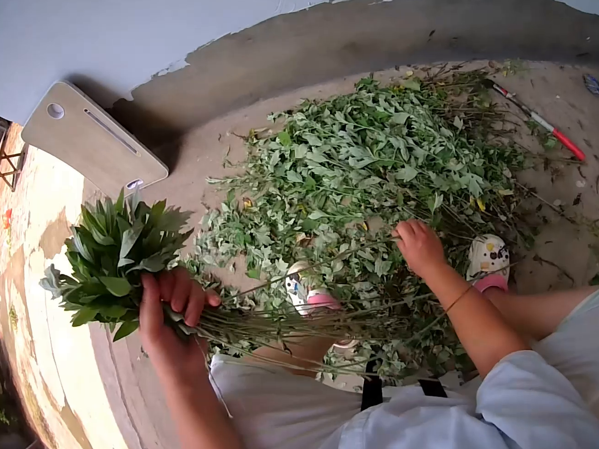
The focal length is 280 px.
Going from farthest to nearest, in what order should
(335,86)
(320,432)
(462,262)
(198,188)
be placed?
(198,188), (335,86), (462,262), (320,432)

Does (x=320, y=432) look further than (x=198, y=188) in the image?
No

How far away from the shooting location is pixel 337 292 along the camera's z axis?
0.656m

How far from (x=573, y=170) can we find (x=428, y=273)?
64.6 cm

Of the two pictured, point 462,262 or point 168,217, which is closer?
point 168,217

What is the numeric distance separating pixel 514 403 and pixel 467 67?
907 mm

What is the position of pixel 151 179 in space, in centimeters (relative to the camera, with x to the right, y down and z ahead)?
(-56.4, -16.8, 94.4)

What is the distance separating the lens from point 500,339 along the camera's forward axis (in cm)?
26.5

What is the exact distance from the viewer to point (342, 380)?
69.3cm

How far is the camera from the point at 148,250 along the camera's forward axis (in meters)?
0.217

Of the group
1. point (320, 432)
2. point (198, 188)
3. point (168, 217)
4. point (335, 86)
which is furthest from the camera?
point (198, 188)

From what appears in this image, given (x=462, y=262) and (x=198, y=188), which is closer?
(x=462, y=262)

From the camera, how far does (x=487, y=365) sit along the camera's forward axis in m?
0.268

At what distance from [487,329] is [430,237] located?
0.687 ft

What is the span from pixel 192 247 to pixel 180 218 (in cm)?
67.6

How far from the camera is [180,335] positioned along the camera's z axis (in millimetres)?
223

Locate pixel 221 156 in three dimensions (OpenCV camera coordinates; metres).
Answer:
(-0.262, -0.223, 0.887)

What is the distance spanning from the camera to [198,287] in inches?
9.79

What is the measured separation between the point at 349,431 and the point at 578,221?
0.797m

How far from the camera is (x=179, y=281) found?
0.233 m

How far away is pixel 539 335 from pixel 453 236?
1.134 ft

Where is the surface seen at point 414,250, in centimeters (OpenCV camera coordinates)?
(19.6, 4.5, 45.3)

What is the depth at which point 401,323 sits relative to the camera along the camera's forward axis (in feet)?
2.065
